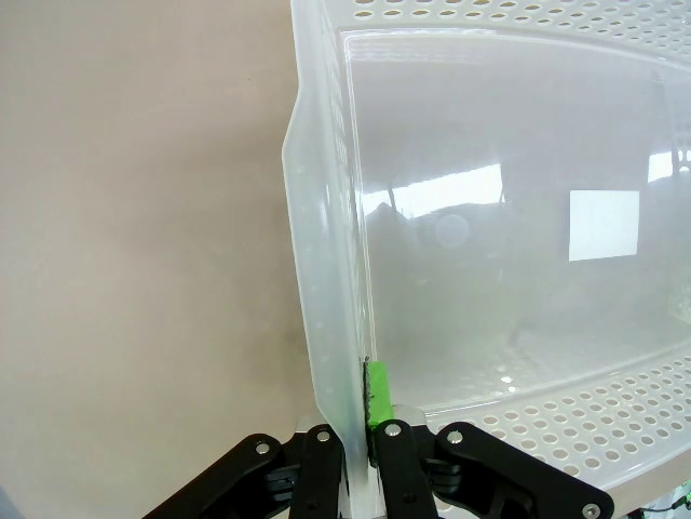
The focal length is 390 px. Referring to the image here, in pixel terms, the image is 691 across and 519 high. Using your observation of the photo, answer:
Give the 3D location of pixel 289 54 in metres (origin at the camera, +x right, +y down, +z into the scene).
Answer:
(-0.024, -0.093, 0.155)

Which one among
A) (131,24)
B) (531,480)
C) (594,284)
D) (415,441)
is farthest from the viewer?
(594,284)

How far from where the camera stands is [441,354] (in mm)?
189

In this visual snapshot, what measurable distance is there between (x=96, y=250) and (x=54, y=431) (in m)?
0.163

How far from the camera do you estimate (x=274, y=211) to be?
0.570ft

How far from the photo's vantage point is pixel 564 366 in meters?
0.195

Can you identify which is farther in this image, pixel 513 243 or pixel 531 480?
pixel 513 243

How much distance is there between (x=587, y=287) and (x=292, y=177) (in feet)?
0.567

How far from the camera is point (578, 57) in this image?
0.152 metres

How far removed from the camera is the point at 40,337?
0.194 metres

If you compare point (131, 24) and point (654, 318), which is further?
point (654, 318)

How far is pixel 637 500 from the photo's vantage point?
23.8 cm

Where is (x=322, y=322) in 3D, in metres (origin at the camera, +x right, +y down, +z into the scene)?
(-0.006, 0.015, 0.099)

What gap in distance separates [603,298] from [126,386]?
0.916ft

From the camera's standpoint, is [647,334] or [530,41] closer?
[530,41]

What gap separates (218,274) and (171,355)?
0.057 m

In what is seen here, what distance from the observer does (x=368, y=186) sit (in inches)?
6.57

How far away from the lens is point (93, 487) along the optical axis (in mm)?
231

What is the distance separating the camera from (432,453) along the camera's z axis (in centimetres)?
9.9

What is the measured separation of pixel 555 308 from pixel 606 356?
0.058 m

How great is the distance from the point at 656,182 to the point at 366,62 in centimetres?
17.2

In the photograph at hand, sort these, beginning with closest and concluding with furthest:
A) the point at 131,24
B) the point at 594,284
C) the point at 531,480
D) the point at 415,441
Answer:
the point at 531,480 → the point at 415,441 → the point at 131,24 → the point at 594,284

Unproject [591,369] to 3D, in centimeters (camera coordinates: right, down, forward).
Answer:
(14.7, 6.2, 19.6)
